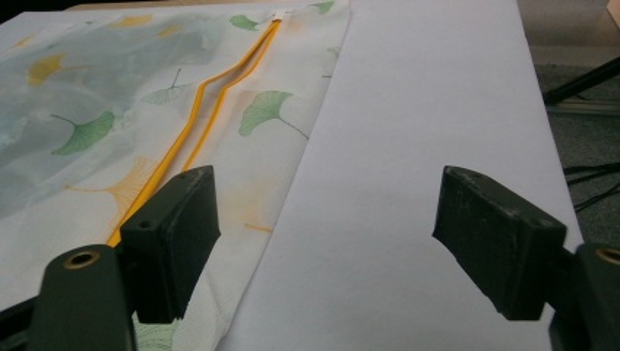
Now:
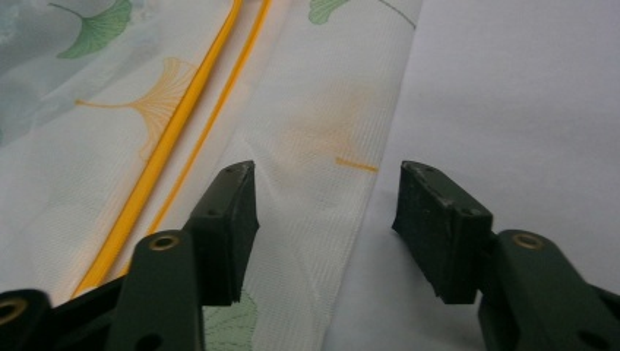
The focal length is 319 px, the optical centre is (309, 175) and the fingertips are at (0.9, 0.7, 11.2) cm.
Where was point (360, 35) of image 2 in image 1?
[271, 144]
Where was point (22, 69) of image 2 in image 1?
[22, 162]
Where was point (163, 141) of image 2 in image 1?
[128, 214]
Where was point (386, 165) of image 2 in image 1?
[279, 228]
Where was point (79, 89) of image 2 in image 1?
[68, 178]
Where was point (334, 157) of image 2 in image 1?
[243, 223]
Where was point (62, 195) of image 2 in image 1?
[44, 255]
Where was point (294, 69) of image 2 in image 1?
[226, 166]
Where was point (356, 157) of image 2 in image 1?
[258, 222]
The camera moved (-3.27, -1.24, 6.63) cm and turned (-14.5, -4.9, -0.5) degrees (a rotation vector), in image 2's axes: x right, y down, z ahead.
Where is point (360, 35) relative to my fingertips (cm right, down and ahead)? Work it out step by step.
Same point in image 1: (271, 144)
Lens distortion: small
With the camera's turn undone = (271, 144) rotated by (14.5, 4.9, 0.5) degrees = (298, 59)
Disparity in x = 298 − 360 = -62 px
Pixels from centre = 298 − 309 = -11 px
Depth = (focal length × move right − pixels from centre × move ahead) ÷ disparity = (319 × (-3.27) − (-11) × 6.63) ÷ (-62) = (-1043.13 − (-72.93)) ÷ (-62) = -970.2 ÷ (-62) = 15.6 cm
Right of the camera = (x − centre x) × depth ÷ focal length = (360 − 309) × 15.6 ÷ 319 = 2.5 cm
Down from the camera = (y − centre y) × depth ÷ focal length = (35 − 175) × 15.6 ÷ 319 = -6.8 cm
Offset = (right, down, depth) − fingertips = (2.5, -6.8, 15.6) − (0.9, 0.7, 11.2) = (1.6, -7.5, 4.4) cm
If I closed now, would that point be between the fingertips? no
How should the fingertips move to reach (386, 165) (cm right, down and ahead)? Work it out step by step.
Same point in image 1: (279, 228)
Lens distortion: small
With the camera's turn undone = (279, 228) rotated by (14.5, 4.9, 0.5) degrees = (307, 146)
Disparity in x = 307 − 386 = -79 px
Pixels from centre = 307 − 309 = -2 px
Depth = (focal length × move right − pixels from centre × move ahead) ÷ disparity = (319 × (-3.27) − (-2) × 6.63) ÷ (-79) = (-1043.13 − (-13.26)) ÷ (-79) = -1029.87 ÷ (-79) = 13.0 cm
Right of the camera = (x − centre x) × depth ÷ focal length = (386 − 309) × 13.0 ÷ 319 = 3.1 cm
Down from the camera = (y − centre y) × depth ÷ focal length = (165 − 175) × 13.0 ÷ 319 = -0.4 cm
Offset = (right, down, depth) − fingertips = (3.1, -0.4, 13.0) − (0.9, 0.7, 11.2) = (2.2, -1.1, 1.8) cm
If I closed now, would that point be between the fingertips? no
